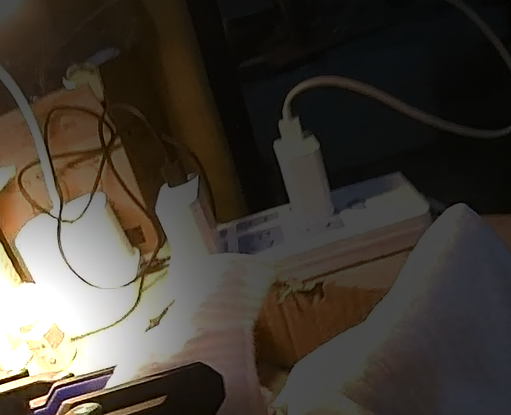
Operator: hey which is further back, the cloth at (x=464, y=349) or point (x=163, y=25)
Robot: point (x=163, y=25)
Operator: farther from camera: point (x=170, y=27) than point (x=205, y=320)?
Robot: Yes.
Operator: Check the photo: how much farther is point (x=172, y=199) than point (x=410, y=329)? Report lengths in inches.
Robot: 8.4
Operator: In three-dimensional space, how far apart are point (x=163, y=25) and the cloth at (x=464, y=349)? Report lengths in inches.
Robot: 16.7
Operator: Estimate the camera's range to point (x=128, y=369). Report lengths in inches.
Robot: 5.9
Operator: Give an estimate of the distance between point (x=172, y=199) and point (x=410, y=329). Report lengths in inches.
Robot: 9.2
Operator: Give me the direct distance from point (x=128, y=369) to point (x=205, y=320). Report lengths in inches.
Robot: 1.2
